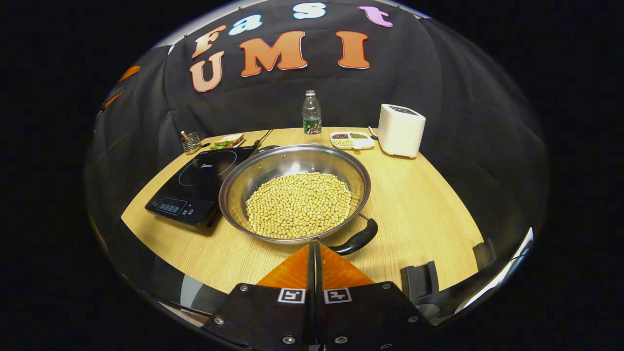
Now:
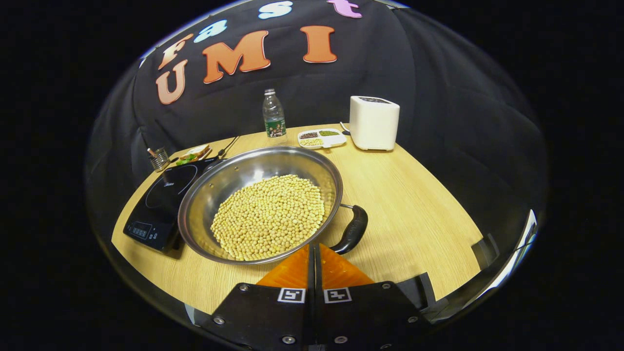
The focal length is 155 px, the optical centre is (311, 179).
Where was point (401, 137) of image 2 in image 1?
[424, 146]
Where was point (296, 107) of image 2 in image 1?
[328, 108]
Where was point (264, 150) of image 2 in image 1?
[304, 146]
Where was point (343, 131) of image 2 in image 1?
[371, 136]
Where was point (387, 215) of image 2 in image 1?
[405, 212]
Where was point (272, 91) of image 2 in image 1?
[312, 93]
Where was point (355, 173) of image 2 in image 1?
[381, 175]
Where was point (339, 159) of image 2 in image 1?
[367, 161]
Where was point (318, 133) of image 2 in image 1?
[348, 135]
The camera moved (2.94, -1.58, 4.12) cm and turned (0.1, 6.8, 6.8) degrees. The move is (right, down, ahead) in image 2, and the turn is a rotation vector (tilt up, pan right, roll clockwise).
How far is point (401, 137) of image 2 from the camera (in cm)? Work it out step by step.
In image 1: (424, 146)
Lens distortion: too large to triangulate
Depth by eye ≈ 68.0 cm
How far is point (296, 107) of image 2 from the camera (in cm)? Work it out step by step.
In image 1: (328, 108)
Lens distortion: too large to triangulate
Depth by eye ≈ 64.4 cm
